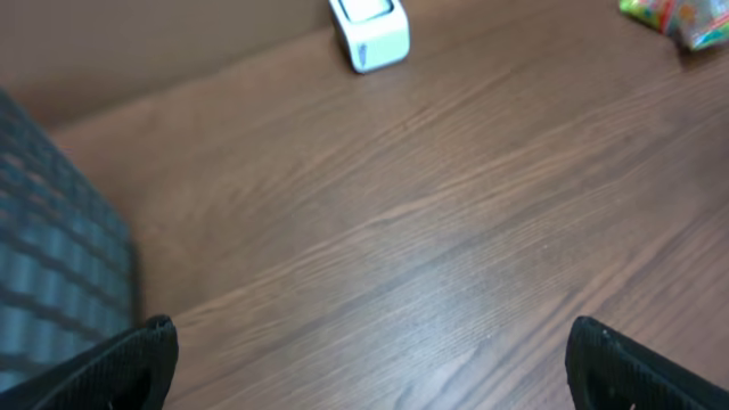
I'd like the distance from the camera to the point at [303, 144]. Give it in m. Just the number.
0.483
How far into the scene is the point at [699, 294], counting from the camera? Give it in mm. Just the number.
335
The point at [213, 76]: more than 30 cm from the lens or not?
Yes.
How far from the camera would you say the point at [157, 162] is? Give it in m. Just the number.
0.492
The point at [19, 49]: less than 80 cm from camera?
Yes.
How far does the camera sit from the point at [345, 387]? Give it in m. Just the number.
0.323
